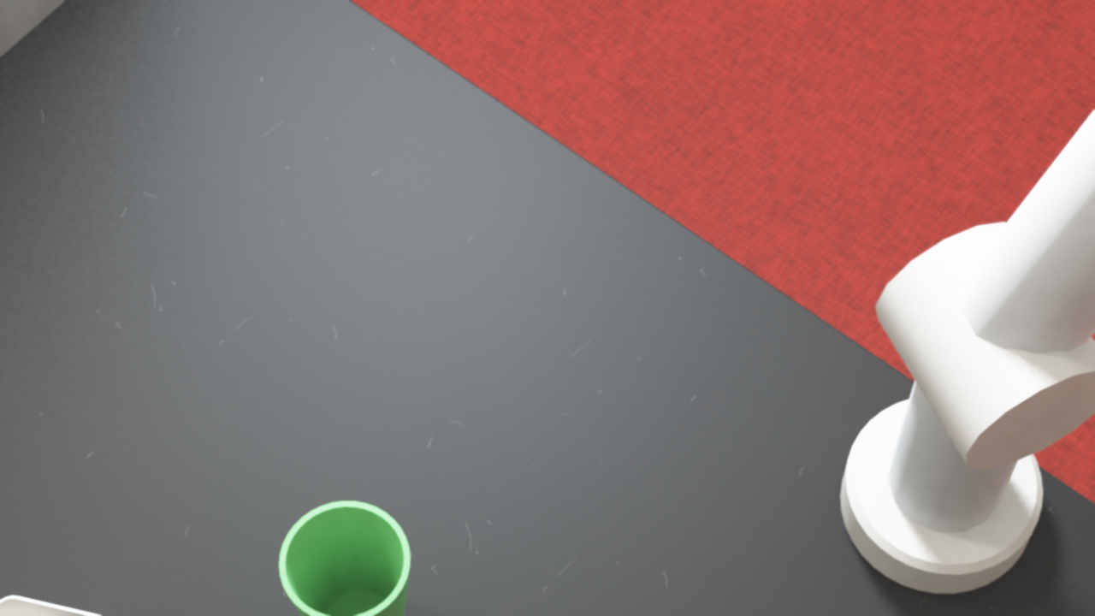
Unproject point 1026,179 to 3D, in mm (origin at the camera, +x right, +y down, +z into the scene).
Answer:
(469, -126, 2124)

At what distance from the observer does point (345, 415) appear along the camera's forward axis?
4.048 feet

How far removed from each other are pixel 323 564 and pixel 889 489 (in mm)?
306

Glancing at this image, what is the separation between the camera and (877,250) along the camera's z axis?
2.086 metres

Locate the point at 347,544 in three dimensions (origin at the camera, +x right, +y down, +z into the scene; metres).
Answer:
(-0.105, 0.124, 1.136)

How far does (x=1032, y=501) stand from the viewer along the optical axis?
1.167 meters

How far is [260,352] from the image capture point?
4.115 feet

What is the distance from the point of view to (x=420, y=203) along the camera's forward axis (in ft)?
4.276

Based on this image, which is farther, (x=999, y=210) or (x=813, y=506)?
(x=999, y=210)

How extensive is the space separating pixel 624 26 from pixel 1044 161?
0.442 metres

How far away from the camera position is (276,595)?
118.0cm

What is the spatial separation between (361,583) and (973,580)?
32.9 centimetres

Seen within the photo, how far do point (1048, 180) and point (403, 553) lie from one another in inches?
14.60

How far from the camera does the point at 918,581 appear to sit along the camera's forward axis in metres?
1.166

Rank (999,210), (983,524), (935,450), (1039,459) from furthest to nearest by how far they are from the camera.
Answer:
(999,210)
(1039,459)
(983,524)
(935,450)

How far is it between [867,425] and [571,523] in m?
0.171

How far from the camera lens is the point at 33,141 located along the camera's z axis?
4.353 feet

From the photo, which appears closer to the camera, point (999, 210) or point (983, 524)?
point (983, 524)

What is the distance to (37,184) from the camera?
1312 millimetres

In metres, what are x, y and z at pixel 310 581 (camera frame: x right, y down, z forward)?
(-0.124, 0.143, 1.138)

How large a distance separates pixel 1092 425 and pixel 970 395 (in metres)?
1.039

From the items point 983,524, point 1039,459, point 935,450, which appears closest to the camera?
point 935,450
